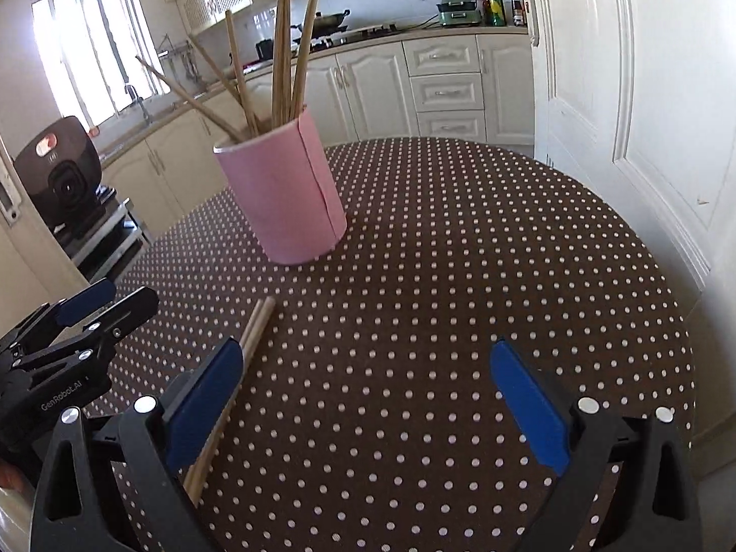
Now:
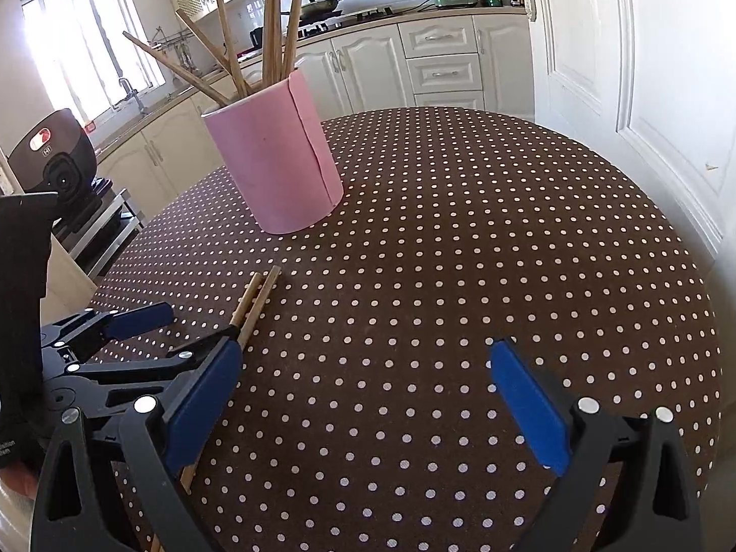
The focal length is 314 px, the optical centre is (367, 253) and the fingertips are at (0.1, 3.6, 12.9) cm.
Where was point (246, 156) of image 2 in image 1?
[255, 191]
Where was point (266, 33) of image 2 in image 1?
[277, 68]
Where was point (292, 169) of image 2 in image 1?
[299, 205]
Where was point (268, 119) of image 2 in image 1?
[277, 157]
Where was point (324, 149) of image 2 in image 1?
[330, 186]
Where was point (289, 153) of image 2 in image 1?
[297, 190]
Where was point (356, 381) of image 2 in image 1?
[356, 408]
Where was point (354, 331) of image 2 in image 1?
[355, 362]
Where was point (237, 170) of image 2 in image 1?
[246, 202]
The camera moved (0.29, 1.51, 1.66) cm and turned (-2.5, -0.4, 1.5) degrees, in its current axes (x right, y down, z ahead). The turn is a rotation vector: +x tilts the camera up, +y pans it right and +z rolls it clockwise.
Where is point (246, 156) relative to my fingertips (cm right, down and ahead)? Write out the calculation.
Match in image 1: (255, 191)
Lens distortion: too large to triangulate
Depth ~ 19.4 cm
Right of the camera ~ -8.2 cm
Down from the camera ~ -6.5 cm
From the fingertips = (right, down, depth) - fingertips = (-8.2, -6.5, 19.4) - (0.1, 3.6, 12.9) = (-8.3, -10.1, 6.5) cm
Between the fingers? no
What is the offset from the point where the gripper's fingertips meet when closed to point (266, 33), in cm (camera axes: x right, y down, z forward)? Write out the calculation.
Match in image 1: (277, 68)
Lens distortion: too large to triangulate
Depth ~ 19.7 cm
Right of the camera ~ -8.1 cm
Down from the camera ~ -17.8 cm
From the fingertips = (right, down, depth) - fingertips = (-8.1, -17.8, 19.7) - (0.1, 3.6, 12.9) = (-8.2, -21.4, 6.8) cm
Between the fingers? no
